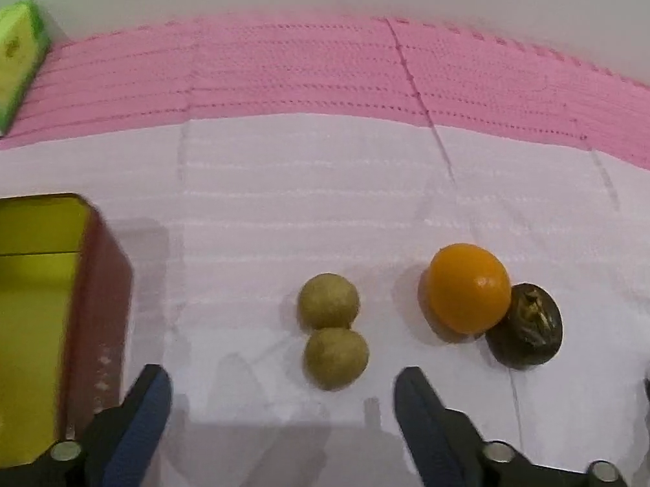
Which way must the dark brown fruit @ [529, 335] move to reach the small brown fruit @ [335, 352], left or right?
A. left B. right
A.
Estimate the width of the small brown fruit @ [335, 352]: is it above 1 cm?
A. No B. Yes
B.
